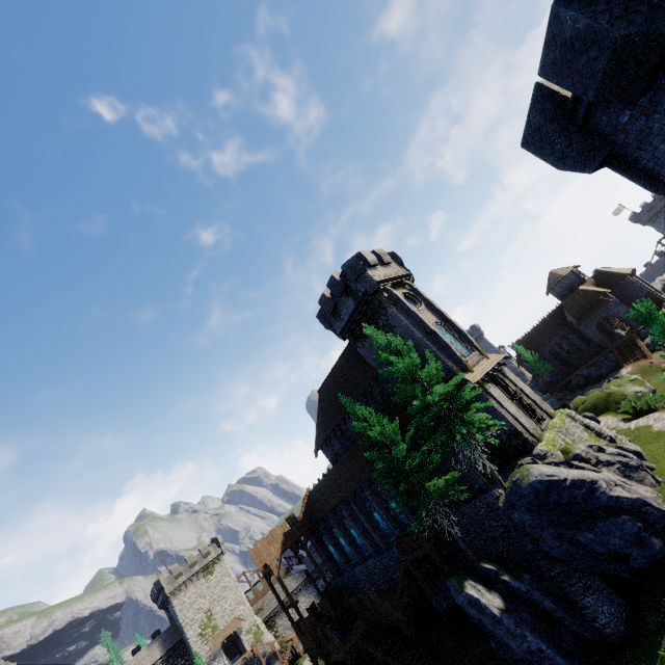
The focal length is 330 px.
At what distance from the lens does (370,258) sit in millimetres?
30125

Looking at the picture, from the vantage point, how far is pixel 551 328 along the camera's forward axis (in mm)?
57281

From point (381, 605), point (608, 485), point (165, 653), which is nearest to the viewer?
point (608, 485)

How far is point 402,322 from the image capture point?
2748 centimetres

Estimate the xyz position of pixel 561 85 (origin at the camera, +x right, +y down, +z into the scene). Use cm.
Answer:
(434, -468, 630)

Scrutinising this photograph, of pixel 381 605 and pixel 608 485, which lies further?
pixel 381 605

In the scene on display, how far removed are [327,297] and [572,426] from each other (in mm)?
22008

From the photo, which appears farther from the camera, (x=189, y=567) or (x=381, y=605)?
(x=189, y=567)

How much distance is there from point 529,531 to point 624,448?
10667mm

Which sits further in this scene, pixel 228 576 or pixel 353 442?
pixel 228 576

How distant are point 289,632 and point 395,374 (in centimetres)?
6338

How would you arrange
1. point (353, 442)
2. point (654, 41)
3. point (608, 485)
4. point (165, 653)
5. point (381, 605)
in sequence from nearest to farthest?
point (654, 41) → point (608, 485) → point (381, 605) → point (353, 442) → point (165, 653)

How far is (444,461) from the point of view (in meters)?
24.4

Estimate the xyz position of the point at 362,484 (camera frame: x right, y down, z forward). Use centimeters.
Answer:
(275, 1412, 3084)

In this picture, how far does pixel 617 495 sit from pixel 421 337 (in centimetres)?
1461

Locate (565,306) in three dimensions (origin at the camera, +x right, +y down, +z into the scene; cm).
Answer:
(3670, -417, 5231)

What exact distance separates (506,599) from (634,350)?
41077mm

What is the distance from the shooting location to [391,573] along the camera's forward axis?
3048 cm

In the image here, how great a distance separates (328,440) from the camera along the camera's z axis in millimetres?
37094

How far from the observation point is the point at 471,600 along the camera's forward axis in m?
19.2

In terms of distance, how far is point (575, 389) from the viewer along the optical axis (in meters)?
50.3

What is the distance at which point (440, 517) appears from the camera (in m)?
21.8

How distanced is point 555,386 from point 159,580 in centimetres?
7259
